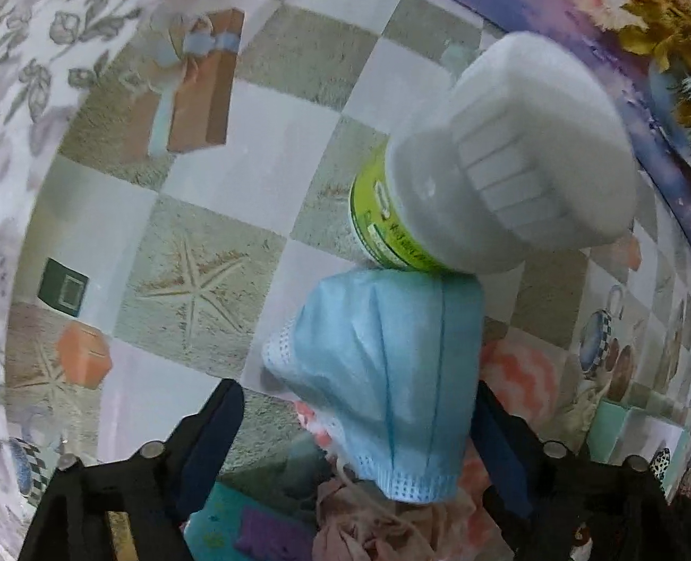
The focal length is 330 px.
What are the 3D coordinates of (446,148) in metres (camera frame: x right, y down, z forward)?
(0.022, -0.029, 0.066)

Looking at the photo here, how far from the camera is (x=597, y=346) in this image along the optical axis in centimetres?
18.3

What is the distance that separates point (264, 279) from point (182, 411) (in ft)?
0.231

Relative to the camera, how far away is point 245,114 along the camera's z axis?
0.134 metres

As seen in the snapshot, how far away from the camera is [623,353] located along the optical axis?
0.632 feet

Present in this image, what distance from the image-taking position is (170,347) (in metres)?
0.124

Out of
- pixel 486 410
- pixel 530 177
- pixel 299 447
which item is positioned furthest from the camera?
pixel 299 447

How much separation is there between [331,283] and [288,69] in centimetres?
11.4

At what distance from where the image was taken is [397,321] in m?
0.096

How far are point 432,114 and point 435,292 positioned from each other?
5.1 centimetres

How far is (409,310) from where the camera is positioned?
0.094m

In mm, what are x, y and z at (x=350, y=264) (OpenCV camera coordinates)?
(2, -7, 144)

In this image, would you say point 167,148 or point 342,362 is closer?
point 342,362

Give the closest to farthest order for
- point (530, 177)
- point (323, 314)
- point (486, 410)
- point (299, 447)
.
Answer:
point (530, 177)
point (486, 410)
point (323, 314)
point (299, 447)

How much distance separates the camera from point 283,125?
0.453ft

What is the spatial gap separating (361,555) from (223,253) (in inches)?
5.10

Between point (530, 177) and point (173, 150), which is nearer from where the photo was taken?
point (530, 177)

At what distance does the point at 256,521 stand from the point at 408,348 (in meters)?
0.099

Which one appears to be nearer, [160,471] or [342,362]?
[160,471]

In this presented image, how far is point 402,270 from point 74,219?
0.476 ft

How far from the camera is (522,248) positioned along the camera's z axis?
72 millimetres

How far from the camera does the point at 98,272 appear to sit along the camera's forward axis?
0.115 m

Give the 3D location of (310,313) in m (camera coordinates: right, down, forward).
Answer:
(-0.012, 0.012, 0.112)
